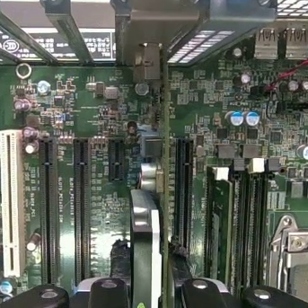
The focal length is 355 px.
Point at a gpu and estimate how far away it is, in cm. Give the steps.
Position in the image: (146, 252)
Opposite edges: (132, 272), (161, 272)
Apparent size = 161 - 132 = 29 px
Physical size ≈ 1.0 cm
Distance from the camera = focal length * physical size / apparent size = 355 * 1.0 / 29 = 12.2 cm
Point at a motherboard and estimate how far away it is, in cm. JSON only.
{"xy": [96, 117], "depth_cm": 21.3}
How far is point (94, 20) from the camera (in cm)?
11.5
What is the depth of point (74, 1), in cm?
10.2
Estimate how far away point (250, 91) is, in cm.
21.3
